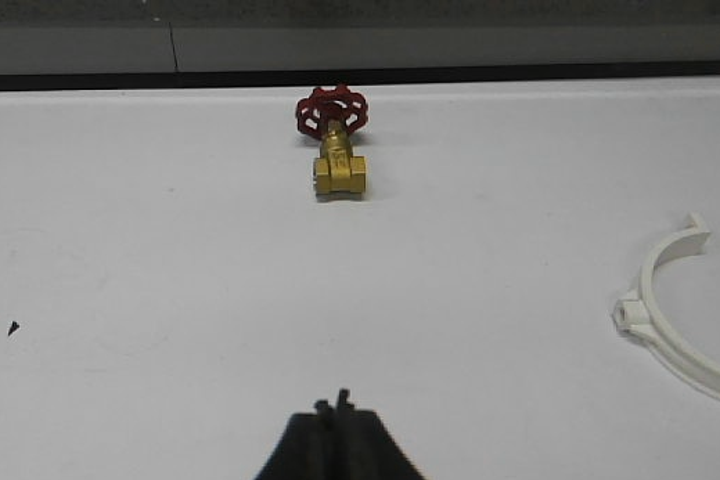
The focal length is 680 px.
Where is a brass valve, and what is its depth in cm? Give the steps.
Location: (330, 114)
Endpoints: (331, 90), (331, 192)
Size in the image = 192 - 90 = 102 px
Real size: about 7.2 cm
Distance = focal length * real size / size in the image = 680 * 7.2 / 102 = 48.0 cm
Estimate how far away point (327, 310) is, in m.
0.405
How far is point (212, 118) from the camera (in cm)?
51.8
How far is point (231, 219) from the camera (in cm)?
45.1
